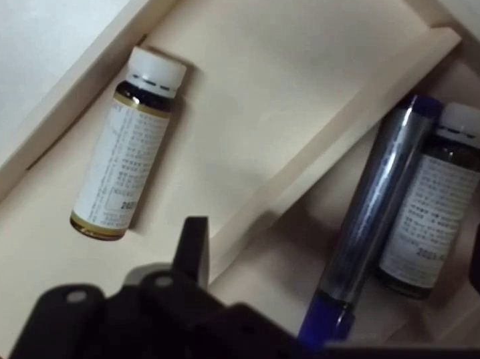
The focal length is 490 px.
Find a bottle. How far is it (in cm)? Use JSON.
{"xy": [140, 110], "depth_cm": 18.7}
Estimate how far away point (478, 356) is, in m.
0.094
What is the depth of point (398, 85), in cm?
18.5
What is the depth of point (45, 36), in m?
0.207
